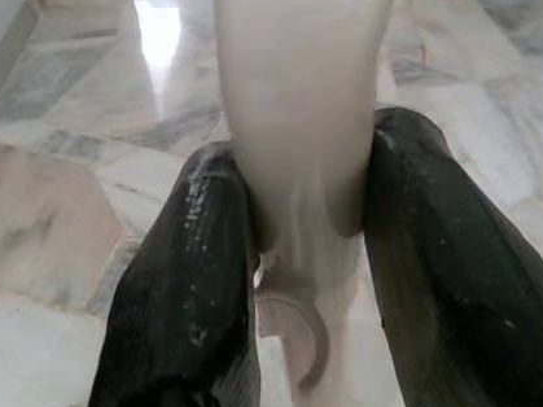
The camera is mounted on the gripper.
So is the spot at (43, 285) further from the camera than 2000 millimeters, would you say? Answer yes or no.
no

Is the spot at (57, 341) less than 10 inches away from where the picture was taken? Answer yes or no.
no

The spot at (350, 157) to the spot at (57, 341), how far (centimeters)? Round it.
about 86 centimeters

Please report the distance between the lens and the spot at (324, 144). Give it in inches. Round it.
about 3 inches

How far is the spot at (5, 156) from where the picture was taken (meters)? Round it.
about 1.08 meters

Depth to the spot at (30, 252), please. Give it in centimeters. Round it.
about 93 centimeters

